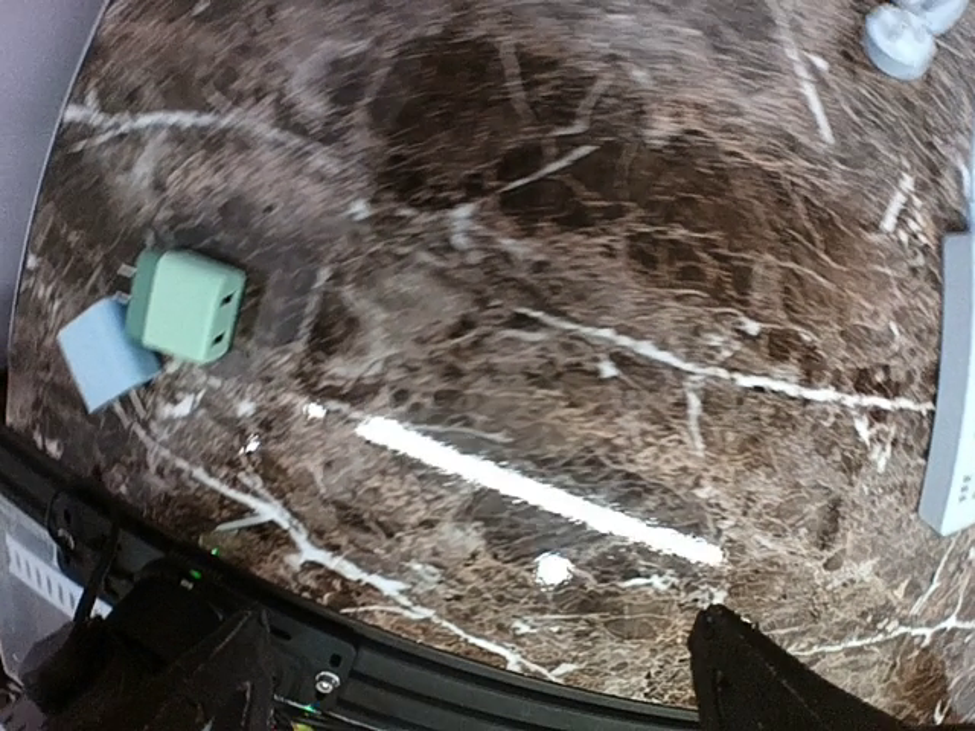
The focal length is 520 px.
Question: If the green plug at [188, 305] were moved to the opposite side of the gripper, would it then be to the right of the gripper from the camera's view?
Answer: yes

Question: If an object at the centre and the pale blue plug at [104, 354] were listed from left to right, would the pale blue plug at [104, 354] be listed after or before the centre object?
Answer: before

